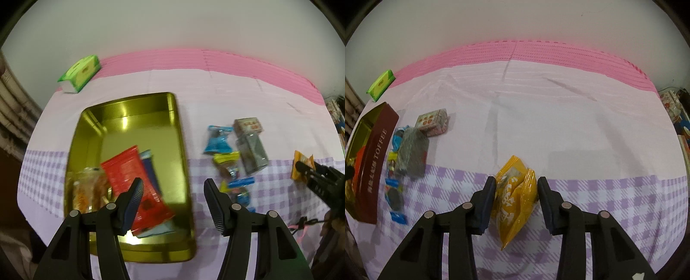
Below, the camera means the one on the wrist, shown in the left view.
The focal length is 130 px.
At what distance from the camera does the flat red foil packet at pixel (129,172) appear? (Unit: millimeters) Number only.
165
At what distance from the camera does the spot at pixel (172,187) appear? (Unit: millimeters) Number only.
183
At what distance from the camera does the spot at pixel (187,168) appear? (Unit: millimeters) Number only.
147
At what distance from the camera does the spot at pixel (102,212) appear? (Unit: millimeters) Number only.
65
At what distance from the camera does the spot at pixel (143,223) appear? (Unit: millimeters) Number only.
138
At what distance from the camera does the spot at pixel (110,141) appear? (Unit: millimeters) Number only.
220
